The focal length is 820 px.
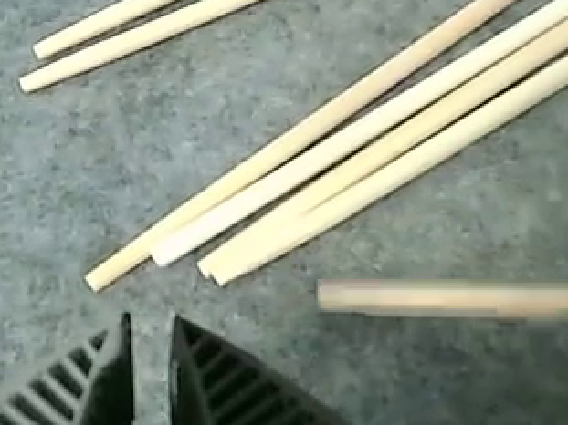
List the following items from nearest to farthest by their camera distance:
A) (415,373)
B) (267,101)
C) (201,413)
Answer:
(201,413), (415,373), (267,101)

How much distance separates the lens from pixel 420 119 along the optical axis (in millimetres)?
185

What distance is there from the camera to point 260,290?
17.7cm

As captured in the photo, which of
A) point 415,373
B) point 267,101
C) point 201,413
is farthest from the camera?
point 267,101

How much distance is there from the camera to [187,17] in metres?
0.20

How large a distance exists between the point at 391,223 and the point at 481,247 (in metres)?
0.02

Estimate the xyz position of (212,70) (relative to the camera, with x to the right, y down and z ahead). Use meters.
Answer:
(-0.017, -0.035, 0.200)

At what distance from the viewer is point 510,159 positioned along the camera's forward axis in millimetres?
181

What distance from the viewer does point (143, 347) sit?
17.5 cm

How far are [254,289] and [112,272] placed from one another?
0.105ft

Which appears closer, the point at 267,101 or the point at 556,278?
the point at 556,278

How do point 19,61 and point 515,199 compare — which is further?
point 19,61

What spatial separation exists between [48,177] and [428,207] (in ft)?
0.29

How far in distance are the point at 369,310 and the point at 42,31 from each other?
11.2 centimetres

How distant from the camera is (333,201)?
0.592 feet

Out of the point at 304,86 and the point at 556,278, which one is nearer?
the point at 556,278

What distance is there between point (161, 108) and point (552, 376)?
0.340 feet

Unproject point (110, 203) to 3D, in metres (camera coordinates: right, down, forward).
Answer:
(-0.040, -0.002, 0.189)

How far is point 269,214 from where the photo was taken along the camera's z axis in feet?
0.59

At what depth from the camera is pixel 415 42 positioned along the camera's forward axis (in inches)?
7.66

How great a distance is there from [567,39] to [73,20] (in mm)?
120

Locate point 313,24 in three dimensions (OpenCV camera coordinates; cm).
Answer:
(0.7, -4.6, 20.1)

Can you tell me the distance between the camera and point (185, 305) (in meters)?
0.18
